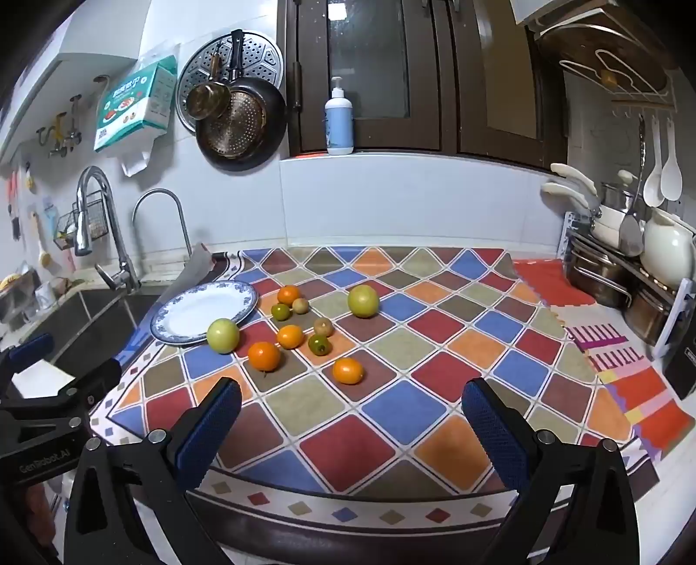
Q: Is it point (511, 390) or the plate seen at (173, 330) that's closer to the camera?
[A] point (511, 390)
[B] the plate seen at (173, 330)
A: [A] point (511, 390)
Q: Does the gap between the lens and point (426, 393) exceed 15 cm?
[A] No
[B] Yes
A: [B] Yes
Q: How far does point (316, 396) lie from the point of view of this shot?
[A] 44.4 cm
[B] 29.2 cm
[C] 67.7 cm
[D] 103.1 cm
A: [B] 29.2 cm
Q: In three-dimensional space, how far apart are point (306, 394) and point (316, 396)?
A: 1.1 cm.
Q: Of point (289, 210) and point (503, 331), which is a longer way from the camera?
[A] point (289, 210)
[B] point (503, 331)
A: [A] point (289, 210)
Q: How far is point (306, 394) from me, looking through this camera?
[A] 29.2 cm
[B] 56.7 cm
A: [A] 29.2 cm
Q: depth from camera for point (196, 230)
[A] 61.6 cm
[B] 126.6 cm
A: [A] 61.6 cm
